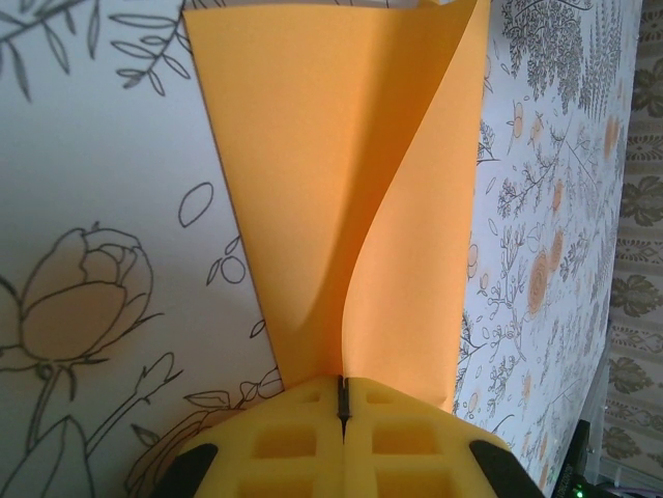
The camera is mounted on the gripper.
So how much further back is the paper plane at column 312, row 156 than the bench at column 105, row 156, then, in cm? Number only.

2.4

In terms of depth, which comes first from the camera: the spot at column 398, row 388 or the spot at column 284, row 52?

spot at column 284, row 52

Could you estimate how far the spot at column 606, row 444 is from the camera, in cm? Number only.

69.0

